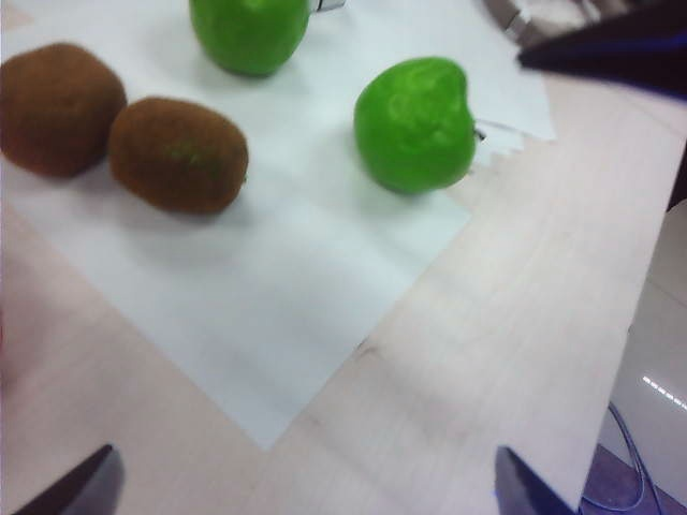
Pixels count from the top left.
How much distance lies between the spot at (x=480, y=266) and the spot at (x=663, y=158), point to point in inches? around 10.5 inches
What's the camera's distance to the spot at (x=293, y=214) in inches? around 11.8 inches
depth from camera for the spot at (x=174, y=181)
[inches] around 9.7 inches
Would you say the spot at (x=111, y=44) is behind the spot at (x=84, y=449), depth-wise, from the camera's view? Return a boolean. true
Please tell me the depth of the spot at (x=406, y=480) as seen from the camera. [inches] around 9.4 inches
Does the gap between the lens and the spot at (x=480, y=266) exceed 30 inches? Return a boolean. false
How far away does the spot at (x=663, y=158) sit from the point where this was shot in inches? around 18.1 inches
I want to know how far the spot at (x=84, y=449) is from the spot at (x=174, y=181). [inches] around 5.0 inches
